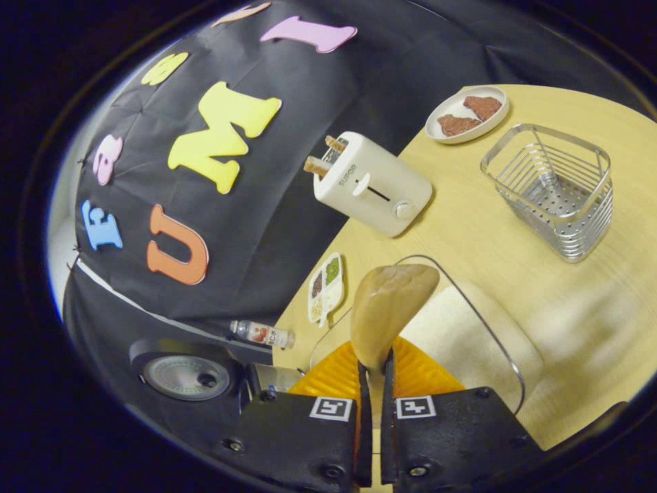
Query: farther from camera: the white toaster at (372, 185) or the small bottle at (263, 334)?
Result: the small bottle
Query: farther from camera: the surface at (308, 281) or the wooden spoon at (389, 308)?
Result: the surface at (308, 281)
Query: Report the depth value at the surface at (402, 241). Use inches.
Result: 14.2 in
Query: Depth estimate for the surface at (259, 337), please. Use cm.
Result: 54.5 cm
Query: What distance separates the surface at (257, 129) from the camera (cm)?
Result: 54.7 cm
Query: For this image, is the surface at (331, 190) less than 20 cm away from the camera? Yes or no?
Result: no
